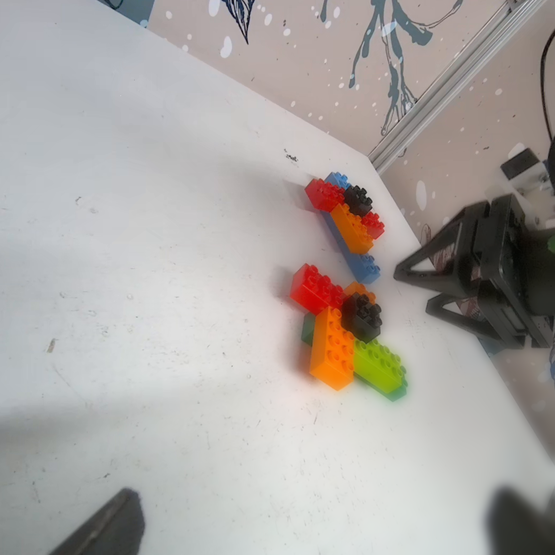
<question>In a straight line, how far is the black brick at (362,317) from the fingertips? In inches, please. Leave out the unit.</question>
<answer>9.1</answer>
